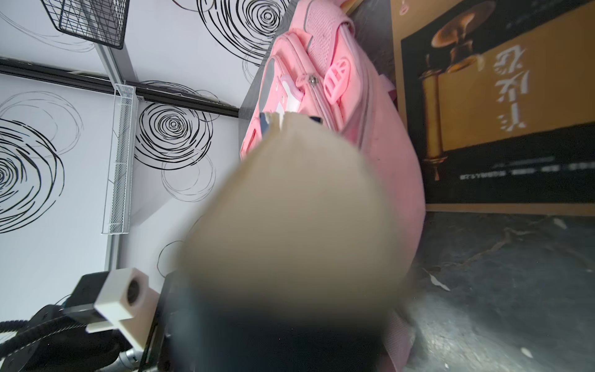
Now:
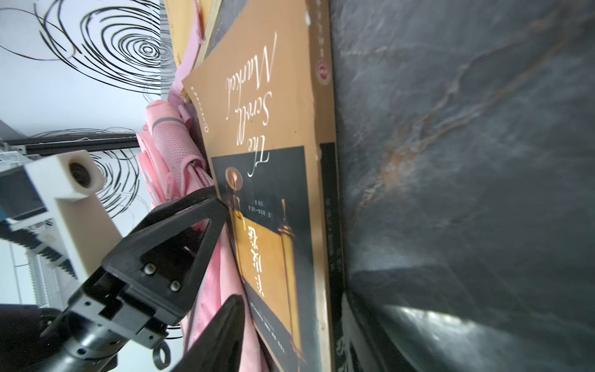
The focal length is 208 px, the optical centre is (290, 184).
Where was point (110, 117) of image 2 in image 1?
[206, 78]
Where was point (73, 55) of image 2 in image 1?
[209, 9]
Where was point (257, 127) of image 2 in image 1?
out of view
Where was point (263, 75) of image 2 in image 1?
out of view
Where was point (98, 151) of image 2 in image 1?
[185, 108]
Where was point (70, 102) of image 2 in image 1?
[184, 55]
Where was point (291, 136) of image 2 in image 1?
out of view
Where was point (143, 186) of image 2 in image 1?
[213, 148]
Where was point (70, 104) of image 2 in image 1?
[183, 57]
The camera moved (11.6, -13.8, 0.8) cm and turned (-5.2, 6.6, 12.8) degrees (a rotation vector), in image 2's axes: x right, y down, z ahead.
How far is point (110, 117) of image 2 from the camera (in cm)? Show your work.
In image 1: (206, 78)
Lens distortion: small, but non-square pixels can throw off triangulation
Depth by eye ~ 68.3 cm
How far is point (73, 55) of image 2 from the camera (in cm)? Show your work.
In image 1: (209, 9)
Lens distortion: small, but non-square pixels can throw off triangulation
Depth by eye ~ 45.4 cm
